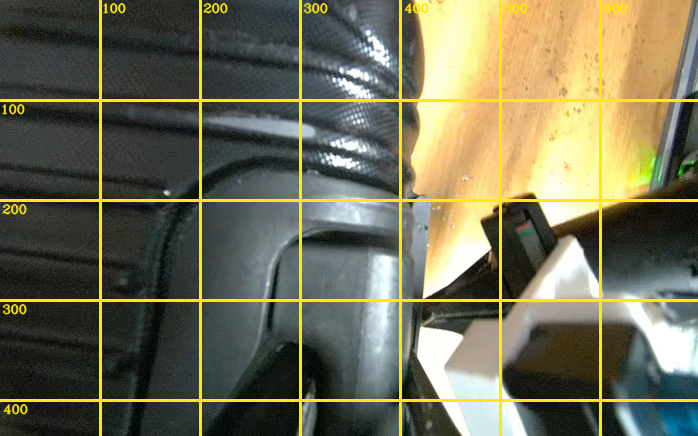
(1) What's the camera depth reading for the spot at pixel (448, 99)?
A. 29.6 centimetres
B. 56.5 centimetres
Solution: A
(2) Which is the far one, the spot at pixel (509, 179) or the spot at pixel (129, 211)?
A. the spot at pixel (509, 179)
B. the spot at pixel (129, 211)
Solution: A
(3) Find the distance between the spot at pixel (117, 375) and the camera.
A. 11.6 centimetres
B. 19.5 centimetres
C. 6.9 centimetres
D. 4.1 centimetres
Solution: C
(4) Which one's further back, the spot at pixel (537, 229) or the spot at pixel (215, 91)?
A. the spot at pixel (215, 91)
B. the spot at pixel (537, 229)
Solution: B
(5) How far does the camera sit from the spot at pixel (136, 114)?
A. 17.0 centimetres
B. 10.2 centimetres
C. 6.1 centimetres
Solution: C
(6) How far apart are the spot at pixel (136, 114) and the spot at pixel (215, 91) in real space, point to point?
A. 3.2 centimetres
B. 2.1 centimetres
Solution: B
